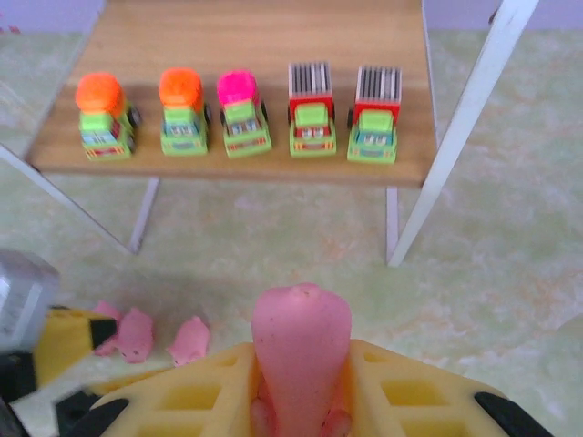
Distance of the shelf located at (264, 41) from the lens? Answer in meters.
0.290 m
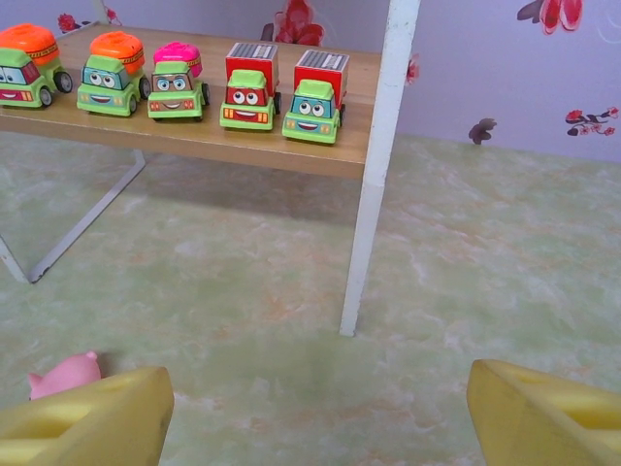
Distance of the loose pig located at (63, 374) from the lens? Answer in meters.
0.248 m
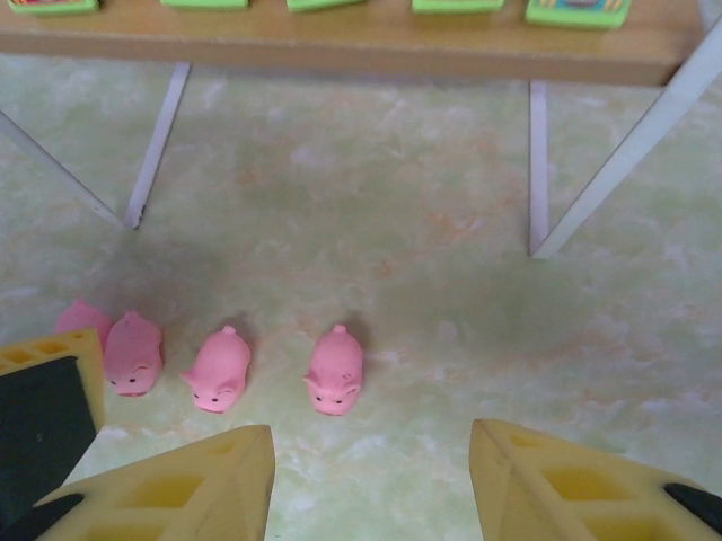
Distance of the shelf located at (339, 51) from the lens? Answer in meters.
0.149 m
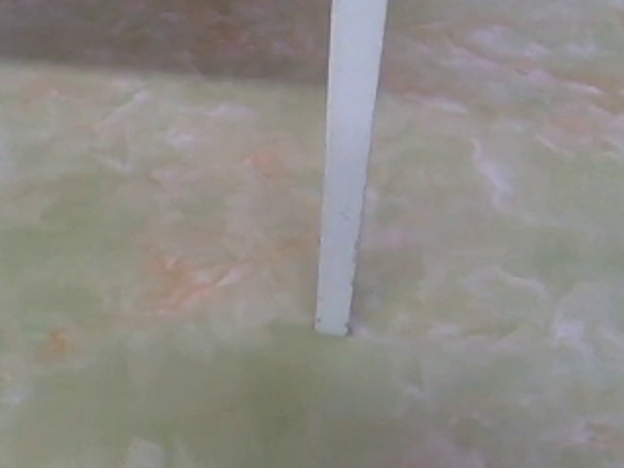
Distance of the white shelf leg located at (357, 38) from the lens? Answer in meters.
0.173 m
